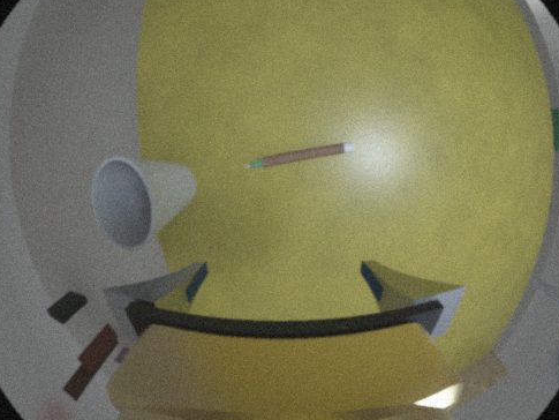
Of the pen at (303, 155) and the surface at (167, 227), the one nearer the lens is the pen at (303, 155).
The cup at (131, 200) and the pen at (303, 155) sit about 0.179 m from each other.
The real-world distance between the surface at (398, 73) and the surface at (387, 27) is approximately 0.067 m.
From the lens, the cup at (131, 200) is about 0.173 m away.
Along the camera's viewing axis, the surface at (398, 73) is 0.172 m out.
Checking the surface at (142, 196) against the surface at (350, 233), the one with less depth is the surface at (142, 196).
